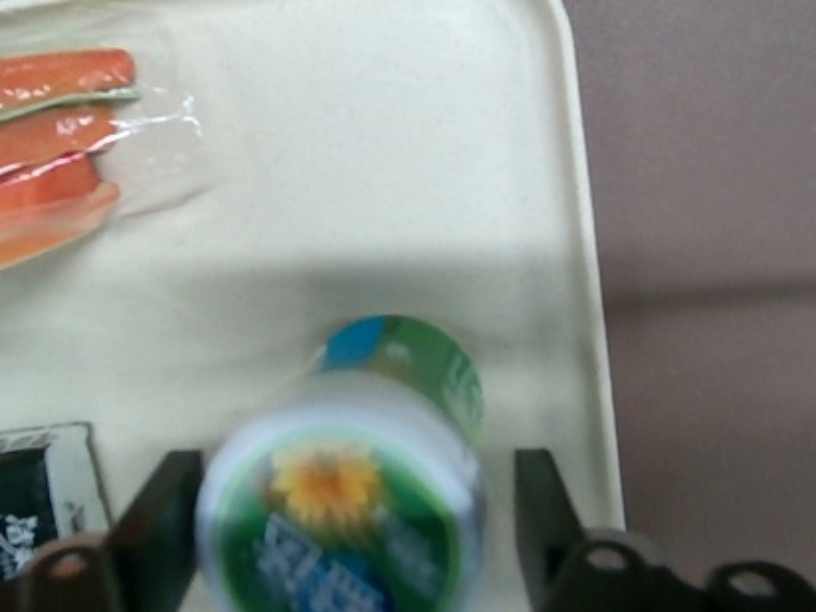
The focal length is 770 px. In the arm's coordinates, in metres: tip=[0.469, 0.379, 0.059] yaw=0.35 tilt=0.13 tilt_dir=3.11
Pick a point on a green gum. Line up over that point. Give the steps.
Green gum: at (341, 549)
Going straight down, the gripper lands at: (364, 475)
Gap right in the picture ≈ -0.001 m
Gap up in the picture ≈ -0.006 m
Picture right, in the arm's axes = (cos(yaw), sin(yaw)) = (cos(0.35), sin(0.35)) = (0.939, 0.343)
Picture up, in the arm's axes = (-sin(yaw), cos(yaw)) = (-0.343, 0.939)
Move = gap right × picture right + gap up × picture up = -0.001 × (0.939, 0.343) + (-0.006) × (-0.343, 0.939) = (0.001, -0.006) m
New position = tip + move = (0.469, 0.379) + (0.001, -0.006) = (0.470, 0.373) m
Length of the move = √(0.001² + (-0.006)²) = 0.006 m
Lined up before the move (within 0.02 m)? 0.006 < 0.02, so yes
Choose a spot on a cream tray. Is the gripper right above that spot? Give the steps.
Cream tray: at (367, 115)
Going straight down, the gripper lands at: (364, 475)
Gap right in the picture ≈ -0.010 m
Gap up in the picture ≈ 0.076 m
Picture right, in the arm's axes = (cos(yaw), sin(yaw)) = (cos(0.35), sin(0.35)) = (0.939, 0.343)
Picture up, in the arm's axes = (-sin(yaw), cos(yaw)) = (-0.343, 0.939)
Move = gap right × picture right + gap up × picture up = -0.010 × (0.939, 0.343) + 0.076 × (-0.343, 0.939) = (-0.035, 0.068) m
New position = tip + move = (0.469, 0.379) + (-0.035, 0.068) = (0.434, 0.447) m
Length of the move = √((-0.035)² + 0.068²) = 0.076 m
Lined up (within 0.02 m)? 0.076 ≥ 0.02, so no
